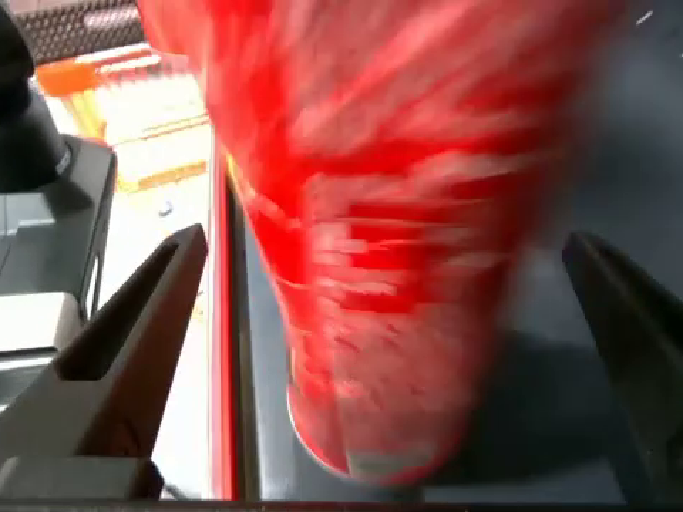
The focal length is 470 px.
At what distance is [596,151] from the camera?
26.3cm

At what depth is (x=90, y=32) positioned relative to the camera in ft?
2.003

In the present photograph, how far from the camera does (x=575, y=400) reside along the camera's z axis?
176 millimetres

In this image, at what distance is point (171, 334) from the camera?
0.331 feet

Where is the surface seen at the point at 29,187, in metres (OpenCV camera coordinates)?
(-0.276, -0.061, 0.415)

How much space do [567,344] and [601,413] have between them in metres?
0.029

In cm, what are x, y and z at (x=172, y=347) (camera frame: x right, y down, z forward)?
(-3.7, 2.0, 10.2)

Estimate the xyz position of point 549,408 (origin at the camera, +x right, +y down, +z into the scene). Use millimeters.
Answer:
(80, 59, 175)

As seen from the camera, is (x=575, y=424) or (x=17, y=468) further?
(x=575, y=424)

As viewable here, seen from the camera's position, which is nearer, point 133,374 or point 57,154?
point 133,374

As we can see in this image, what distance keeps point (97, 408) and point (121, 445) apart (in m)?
0.011

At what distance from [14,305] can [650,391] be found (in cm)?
39.5

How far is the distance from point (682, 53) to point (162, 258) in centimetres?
35.5

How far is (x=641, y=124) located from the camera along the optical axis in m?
0.280

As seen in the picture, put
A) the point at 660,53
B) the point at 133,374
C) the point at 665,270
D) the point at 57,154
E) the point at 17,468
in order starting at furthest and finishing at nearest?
the point at 57,154, the point at 660,53, the point at 665,270, the point at 133,374, the point at 17,468

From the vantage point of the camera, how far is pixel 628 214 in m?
0.229

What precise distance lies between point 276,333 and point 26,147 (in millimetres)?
338

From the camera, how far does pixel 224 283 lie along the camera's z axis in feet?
0.714

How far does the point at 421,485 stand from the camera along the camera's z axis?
0.164m

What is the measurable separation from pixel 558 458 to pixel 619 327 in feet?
0.306

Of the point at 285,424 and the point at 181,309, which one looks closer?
the point at 181,309

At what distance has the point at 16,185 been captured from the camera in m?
0.410

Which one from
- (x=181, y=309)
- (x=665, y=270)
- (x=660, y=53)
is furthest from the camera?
(x=660, y=53)
